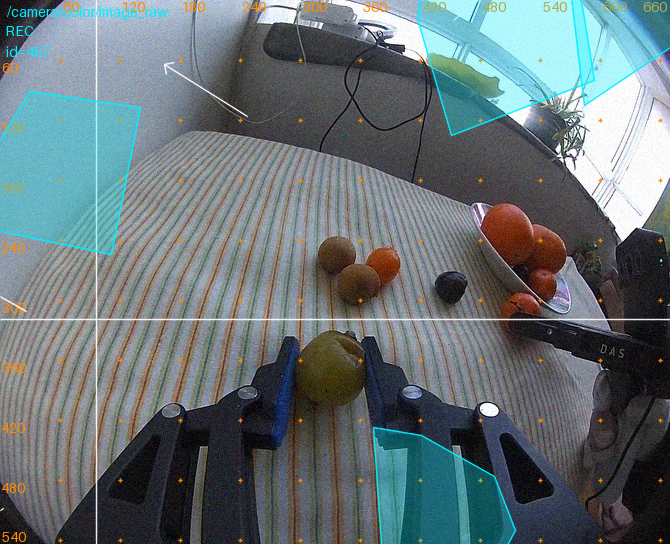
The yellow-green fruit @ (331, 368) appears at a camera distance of 9.9cm.
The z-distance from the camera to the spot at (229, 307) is 13.5cm.
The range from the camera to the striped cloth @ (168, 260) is 14.1cm.
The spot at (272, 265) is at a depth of 16.5cm.
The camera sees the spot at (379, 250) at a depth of 18.0cm.
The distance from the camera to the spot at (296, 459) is 9.2cm.
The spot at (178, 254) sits 14.6cm from the camera.
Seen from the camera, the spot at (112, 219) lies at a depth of 14.6cm.
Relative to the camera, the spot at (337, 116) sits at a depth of 43.9cm.
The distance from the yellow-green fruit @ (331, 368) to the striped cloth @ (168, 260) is 12.2cm.
